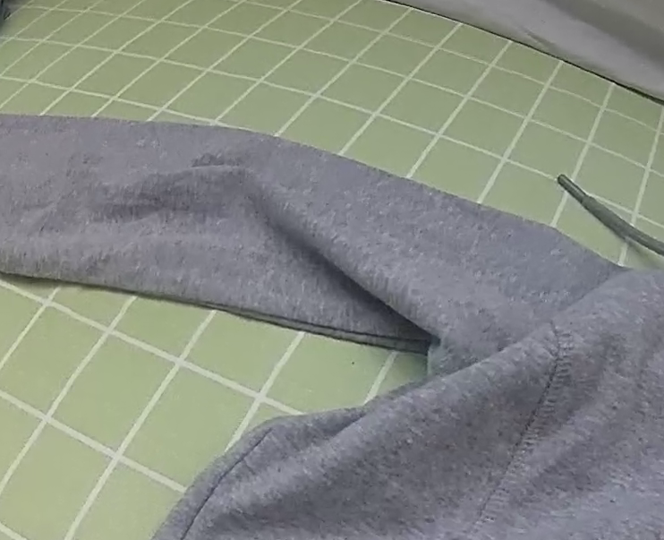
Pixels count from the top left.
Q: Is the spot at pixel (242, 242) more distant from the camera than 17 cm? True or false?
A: true
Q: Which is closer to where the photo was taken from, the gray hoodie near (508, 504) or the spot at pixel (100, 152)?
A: gray hoodie near (508, 504)
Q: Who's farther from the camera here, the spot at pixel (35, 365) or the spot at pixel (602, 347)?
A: spot at pixel (35, 365)
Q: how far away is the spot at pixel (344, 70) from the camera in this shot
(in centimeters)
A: 40.4
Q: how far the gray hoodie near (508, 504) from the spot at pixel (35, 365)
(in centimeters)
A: 20.1
